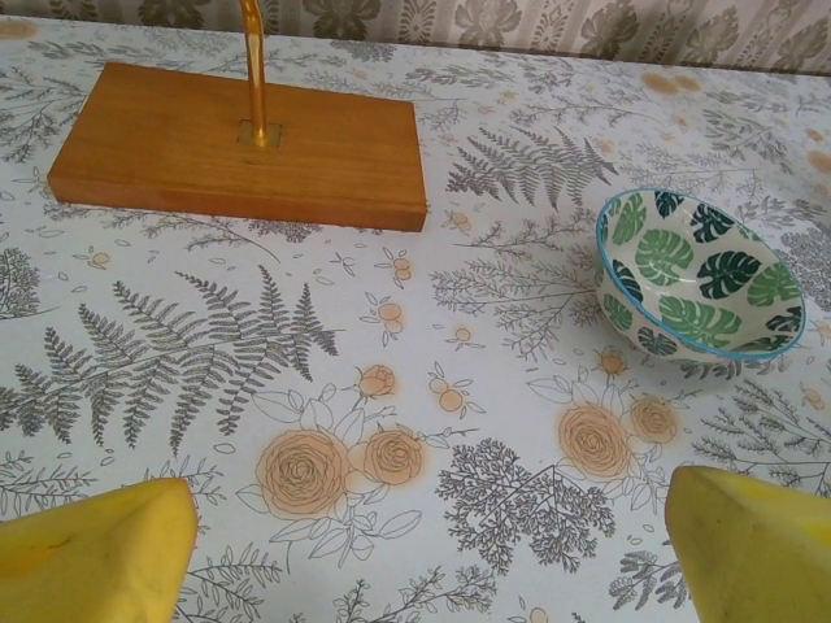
Q: distance camera the leaf-patterned bowl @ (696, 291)
Give it in centimeters. Return JSON.
A: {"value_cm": 32.5}
Q: how far left-right is the leaf-patterned bowl relative to the hand
Give it in centimeters. Return JSON. Count right as positive.
A: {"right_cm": 17.6}
